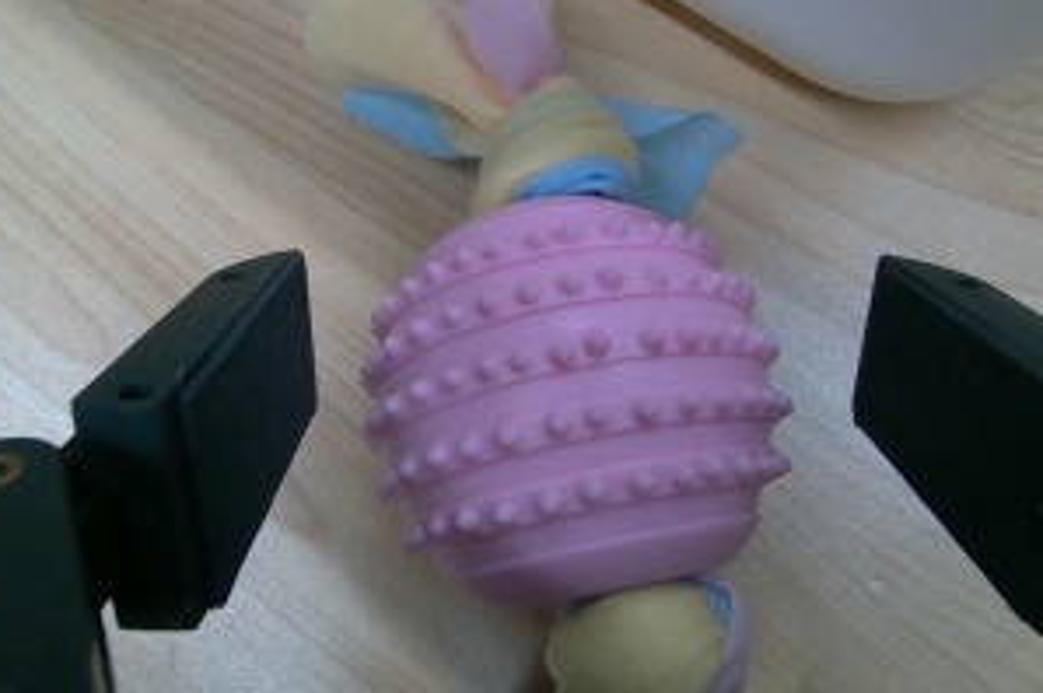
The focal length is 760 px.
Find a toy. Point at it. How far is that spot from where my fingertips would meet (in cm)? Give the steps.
Where the fingertips would meet: at (583, 316), depth ≈ 11.2 cm
Toy: at (579, 411), depth ≈ 8.3 cm
Forward = object depth − fingertip depth = 8.3 − 11.2 = -2.9 cm
Right of the fingertips ≈ -0.3 cm
Down from the fingertips ≈ 0.9 cm
Straight-line distance = √(forward² + right² + down²) = √((-2.9)² + (-0.3)² + 0.9²) = 3.1 cm
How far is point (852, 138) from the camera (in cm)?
15.3
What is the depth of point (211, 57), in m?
0.15
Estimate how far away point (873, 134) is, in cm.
15.4
